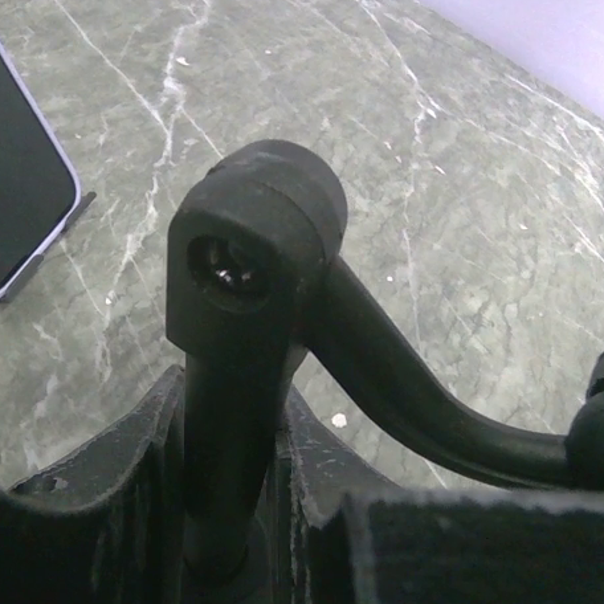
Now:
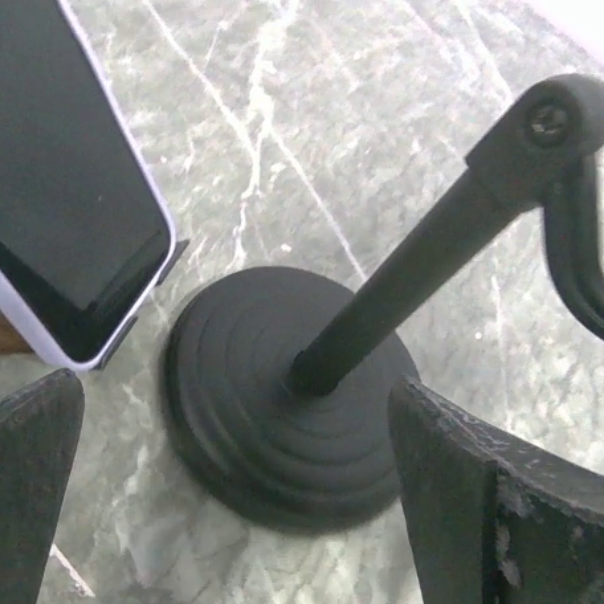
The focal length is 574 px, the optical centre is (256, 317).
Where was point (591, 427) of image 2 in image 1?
[504, 354]
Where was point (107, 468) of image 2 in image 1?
[16, 395]
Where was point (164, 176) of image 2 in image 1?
[78, 150]
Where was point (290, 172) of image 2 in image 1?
[203, 145]
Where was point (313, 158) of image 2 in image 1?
[225, 133]
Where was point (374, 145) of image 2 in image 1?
[284, 123]
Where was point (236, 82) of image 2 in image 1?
[150, 73]
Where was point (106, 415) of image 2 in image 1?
[16, 349]
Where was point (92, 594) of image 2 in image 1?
out of view
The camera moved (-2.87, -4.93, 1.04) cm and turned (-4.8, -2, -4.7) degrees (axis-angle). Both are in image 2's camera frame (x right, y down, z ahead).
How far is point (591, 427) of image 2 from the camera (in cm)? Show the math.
Same point in image 1: (504, 354)
Lens distortion: small
With the camera's turn undone = (504, 354) rotated by (4.8, 2, 4.7) degrees = (525, 327)
Shift in y = 327 - 427 = -100 px
Pixels from centre = 327 - 317 = 10 px
Depth = (focal length * move down - pixels from centre * move ahead) / shift = (574 * (-4.93) - 10 * 1.04) / (-100) = (-2829.82 - 10.4) / (-100) = -2840.22 / (-100) = 28.4 cm
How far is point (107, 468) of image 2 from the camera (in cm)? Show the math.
Same point in image 1: (16, 395)
Lens distortion: small
With the camera's turn undone = (16, 395) rotated by (4.8, 2, 4.7) degrees = (37, 327)
Shift in y = 327 - 468 = -141 px
Pixels from centre = 327 - 317 = 10 px
Depth = (focal length * move down - pixels from centre * move ahead) / shift = (574 * (-4.93) - 10 * 1.04) / (-141) = (-2829.82 - 10.4) / (-141) = -2840.22 / (-141) = 20.1 cm
